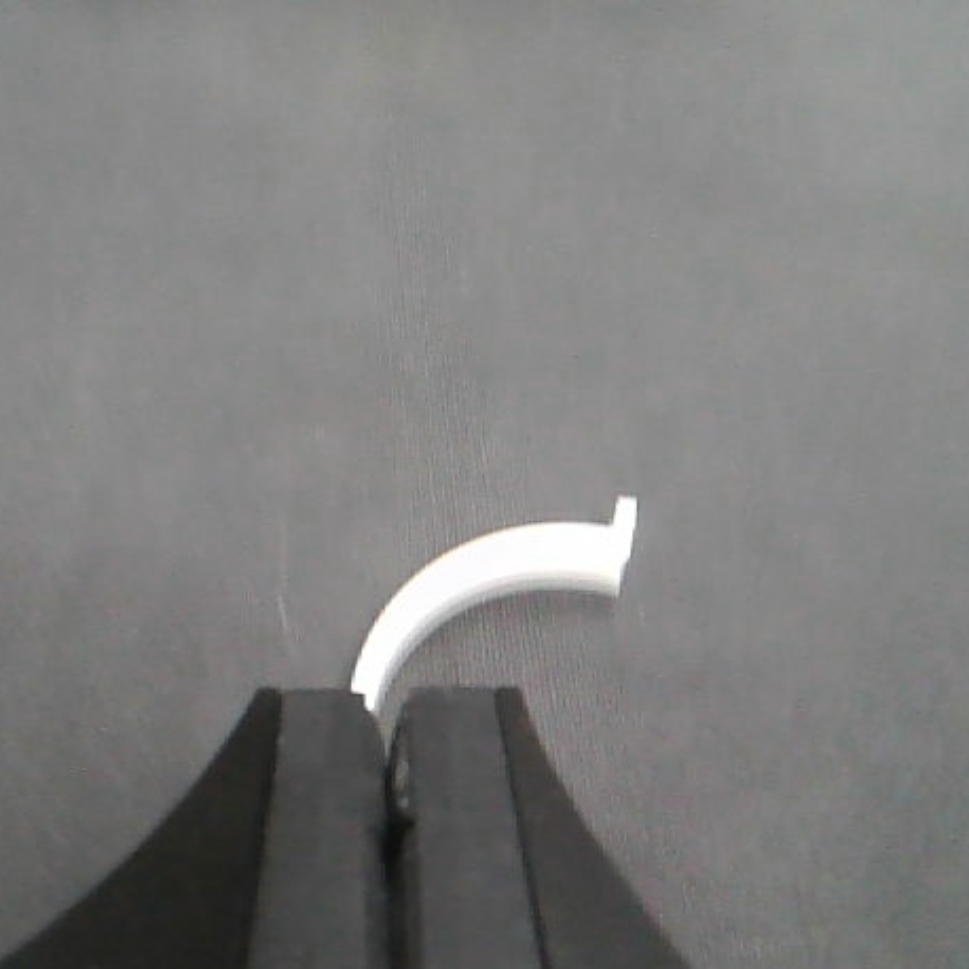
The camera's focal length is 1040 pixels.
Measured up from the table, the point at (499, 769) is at 0.270 m.
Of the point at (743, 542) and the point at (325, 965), the point at (325, 965) is higher.
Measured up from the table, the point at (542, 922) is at 0.281 m.
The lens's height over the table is 0.362 m.
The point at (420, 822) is 0.275 m above the table.
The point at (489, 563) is 0.015 m above the table.
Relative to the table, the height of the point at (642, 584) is 0.000 m.
